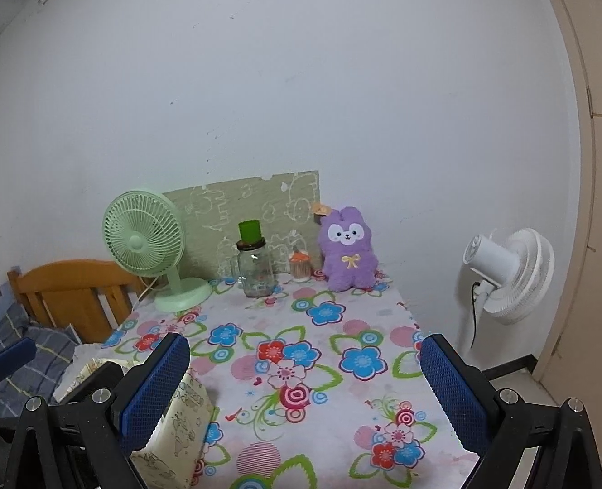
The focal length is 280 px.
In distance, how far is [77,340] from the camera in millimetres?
829

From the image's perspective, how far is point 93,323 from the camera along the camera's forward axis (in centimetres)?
86.6

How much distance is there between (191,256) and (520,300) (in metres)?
0.94

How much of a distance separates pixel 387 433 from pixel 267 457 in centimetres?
15.8

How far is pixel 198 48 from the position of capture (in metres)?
0.61

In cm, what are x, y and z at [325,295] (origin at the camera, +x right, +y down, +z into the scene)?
(5.8, 12.3, 66.2)

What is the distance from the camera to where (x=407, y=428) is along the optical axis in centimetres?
28.9

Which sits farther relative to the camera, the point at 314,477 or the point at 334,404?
the point at 334,404

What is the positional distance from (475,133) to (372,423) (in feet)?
2.69

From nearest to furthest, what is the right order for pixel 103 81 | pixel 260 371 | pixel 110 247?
1. pixel 260 371
2. pixel 110 247
3. pixel 103 81

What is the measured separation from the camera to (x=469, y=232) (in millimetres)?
783

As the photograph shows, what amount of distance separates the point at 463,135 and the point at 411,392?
721mm

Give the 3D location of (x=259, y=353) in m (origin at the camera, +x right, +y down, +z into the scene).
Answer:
(-0.076, 0.200, 0.482)

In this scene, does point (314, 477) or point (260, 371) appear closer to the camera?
point (314, 477)

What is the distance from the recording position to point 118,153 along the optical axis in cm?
70.2

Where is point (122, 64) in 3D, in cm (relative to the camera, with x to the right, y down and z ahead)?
(-55.9, -57.1, 60.5)

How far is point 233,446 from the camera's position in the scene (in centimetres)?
29.4

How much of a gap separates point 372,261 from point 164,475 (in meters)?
0.62

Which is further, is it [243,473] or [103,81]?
[103,81]

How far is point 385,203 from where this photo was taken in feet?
2.49

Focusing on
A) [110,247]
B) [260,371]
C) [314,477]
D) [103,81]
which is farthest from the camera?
[103,81]

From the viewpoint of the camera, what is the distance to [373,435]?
29.1 centimetres

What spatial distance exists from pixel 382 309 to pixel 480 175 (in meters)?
0.55
